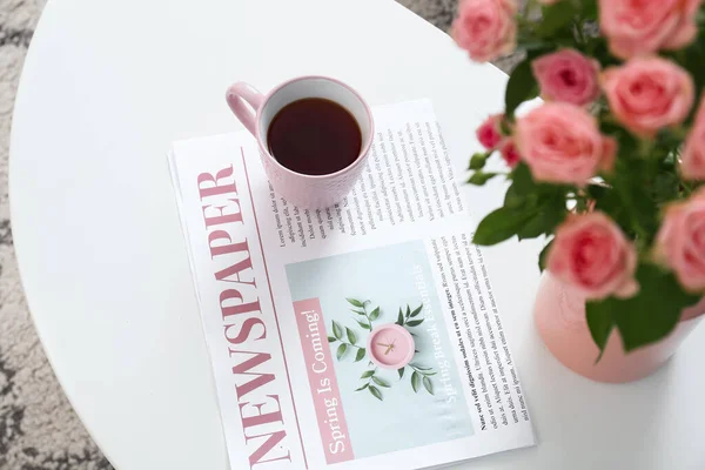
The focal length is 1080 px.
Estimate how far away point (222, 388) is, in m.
0.82
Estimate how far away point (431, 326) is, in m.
0.85
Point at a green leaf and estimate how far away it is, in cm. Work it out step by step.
Position in the image: (648, 308)
Endpoints: (617, 329), (679, 286)
Span in pixels = sqrt((679 - 617)**2 + (329 - 286)**2) = 75 px
True span ~ 4.0 cm
Depth = focal length * true span / span in pixels = 1080 * 4.0 / 75 = 57.6 cm
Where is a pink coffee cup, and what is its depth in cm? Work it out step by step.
Position in the image: (263, 116)
Endpoints: (243, 82), (348, 192)
Span in pixels = sqrt((348 - 243)**2 + (192 - 82)**2) = 152 px
True span ~ 11.5 cm
Depth = focal length * true span / span in pixels = 1080 * 11.5 / 152 = 81.7 cm
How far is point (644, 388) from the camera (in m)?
0.85
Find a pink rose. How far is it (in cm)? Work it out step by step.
Position in the image: (563, 143)
Endpoints: (516, 126), (612, 162)
Span in pixels = sqrt((612 - 516)**2 + (162 - 126)**2) = 103 px
True span ~ 5.0 cm
Depth = focal length * true span / span in pixels = 1080 * 5.0 / 103 = 52.4 cm
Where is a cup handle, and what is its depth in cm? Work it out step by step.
Position in the image: (242, 102)
Endpoints: (239, 81), (255, 136)
Span in pixels = sqrt((255 - 239)**2 + (136 - 81)**2) = 57 px
True span ~ 4.4 cm
Depth = focal length * true span / span in pixels = 1080 * 4.4 / 57 = 83.4 cm
